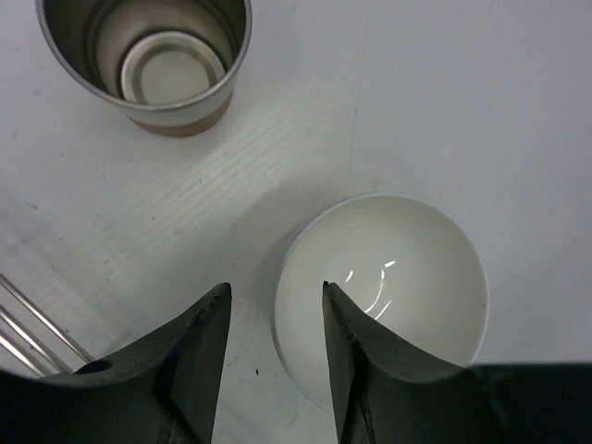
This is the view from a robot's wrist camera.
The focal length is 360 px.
[request] Does pixel (515, 232) appear deeper in the image than pixel (210, 222)?
[reply] yes
[request] Is pixel (497, 52) or pixel (161, 72) the nearer one?
[reply] pixel (161, 72)
[request] Can you see whether pixel (429, 306) or pixel (562, 53) is farther from the camera?
[reply] pixel (562, 53)
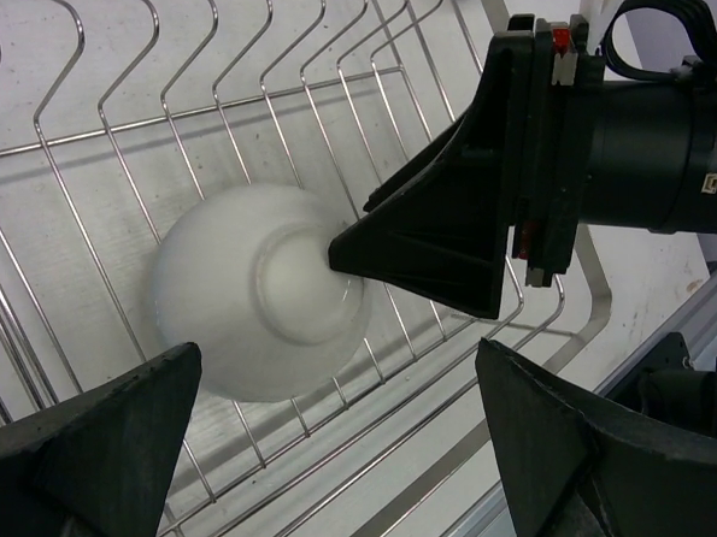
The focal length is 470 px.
[request] Does pixel (242, 45) appear deeper in the image than pixel (492, 302)?
[reply] yes
[request] Is pixel (632, 234) or pixel (37, 141) the nearer one?
[reply] pixel (37, 141)
[request] Can you see whether pixel (80, 232) or pixel (586, 269) is farther from the camera?
[reply] pixel (586, 269)
